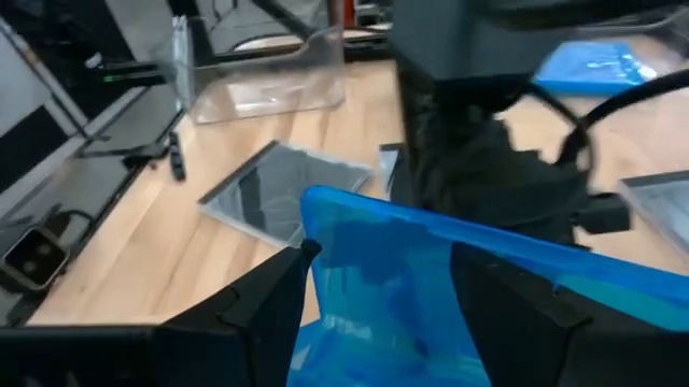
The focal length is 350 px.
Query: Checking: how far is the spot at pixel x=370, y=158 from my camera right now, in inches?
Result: That's 15 inches.
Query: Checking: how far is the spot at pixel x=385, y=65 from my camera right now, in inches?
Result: That's 23 inches.
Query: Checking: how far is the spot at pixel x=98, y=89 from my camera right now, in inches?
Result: That's 26 inches.
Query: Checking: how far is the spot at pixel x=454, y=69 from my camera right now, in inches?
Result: That's 5 inches.
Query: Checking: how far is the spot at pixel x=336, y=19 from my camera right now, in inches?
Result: That's 18 inches.
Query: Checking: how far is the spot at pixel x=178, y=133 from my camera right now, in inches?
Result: That's 19 inches.
